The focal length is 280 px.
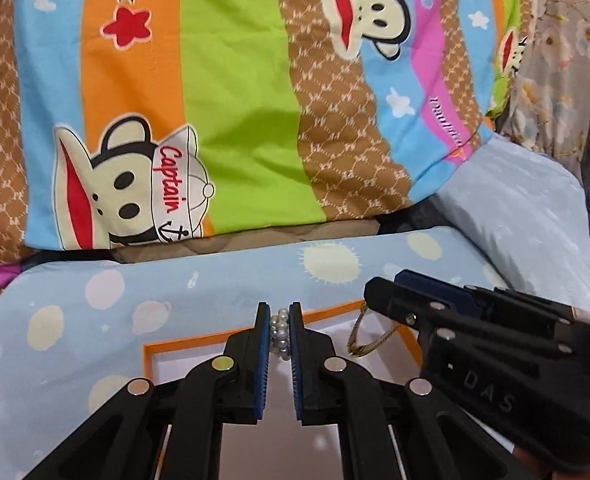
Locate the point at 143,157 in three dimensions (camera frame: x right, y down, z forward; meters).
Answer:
(-0.180, -0.099, 0.286)

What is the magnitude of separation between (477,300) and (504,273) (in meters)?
0.26

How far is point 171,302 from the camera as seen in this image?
0.757 ft

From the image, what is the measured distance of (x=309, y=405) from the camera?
0.07 meters

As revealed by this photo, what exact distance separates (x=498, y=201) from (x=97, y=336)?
1.896 ft

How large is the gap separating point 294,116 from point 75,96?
0.919 ft

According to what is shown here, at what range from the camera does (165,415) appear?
2.36 inches

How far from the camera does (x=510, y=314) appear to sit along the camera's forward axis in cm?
11.2

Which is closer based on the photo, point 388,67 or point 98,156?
point 98,156

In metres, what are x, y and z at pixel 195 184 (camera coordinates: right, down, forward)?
(-0.125, -0.071, 0.331)

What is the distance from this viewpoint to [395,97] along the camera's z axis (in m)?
0.41

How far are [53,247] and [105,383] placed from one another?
0.21 m

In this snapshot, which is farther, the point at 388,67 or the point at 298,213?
the point at 388,67

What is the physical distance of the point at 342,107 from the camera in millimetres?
362

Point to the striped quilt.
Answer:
(233, 80)

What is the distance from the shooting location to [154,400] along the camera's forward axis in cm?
6.0

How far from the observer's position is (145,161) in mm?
289

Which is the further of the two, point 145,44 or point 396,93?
point 396,93
